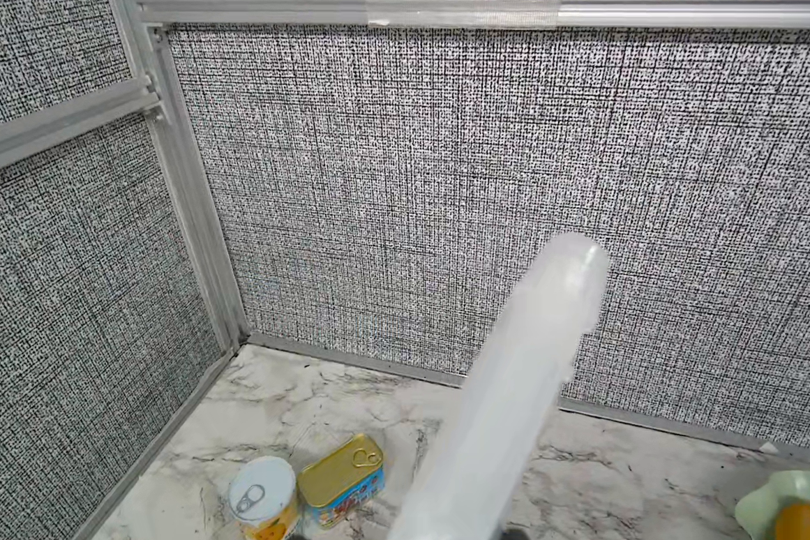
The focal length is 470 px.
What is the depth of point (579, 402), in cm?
67.6
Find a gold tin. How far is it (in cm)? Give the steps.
Pixel: (341, 480)
Opposite edges: (307, 505), (381, 451)
Size in pixels = sqrt((381 - 307)**2 + (505 - 451)**2) = 92 px
Real size ~ 10.0 cm
Distance from the camera = focal length * real size / size in pixels = 470 * 10.0 / 92 = 51.1 cm
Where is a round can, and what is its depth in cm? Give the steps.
Pixel: (262, 495)
Opposite edges: (229, 505), (296, 498)
Size in pixels = sqrt((296 - 229)**2 + (505 - 498)**2) = 67 px
Real size ~ 7.4 cm
Distance from the camera = focal length * real size / size in pixels = 470 * 7.4 / 67 = 51.9 cm
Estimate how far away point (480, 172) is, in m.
0.56
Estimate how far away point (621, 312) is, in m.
0.59
